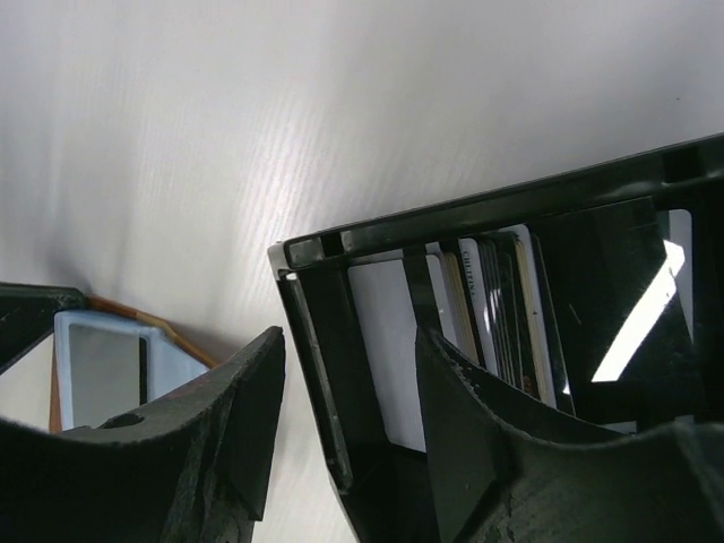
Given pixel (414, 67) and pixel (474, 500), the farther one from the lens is pixel (414, 67).
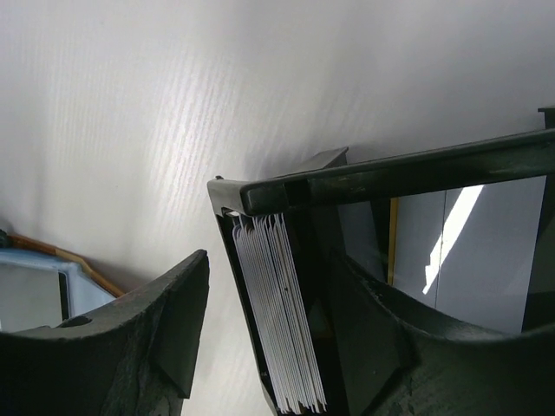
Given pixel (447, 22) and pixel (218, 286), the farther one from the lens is pixel (218, 286).
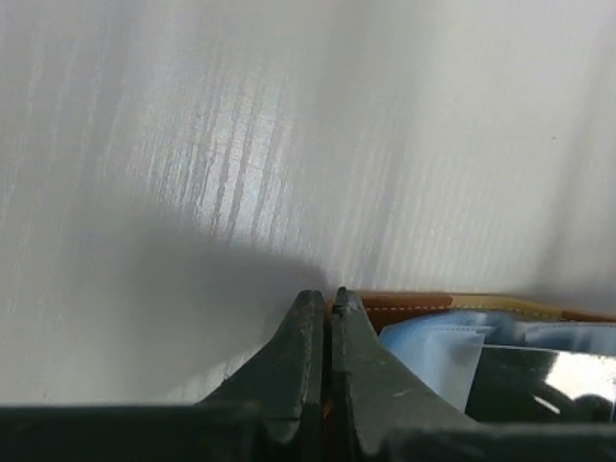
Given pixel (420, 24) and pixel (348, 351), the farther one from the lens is pixel (420, 24).
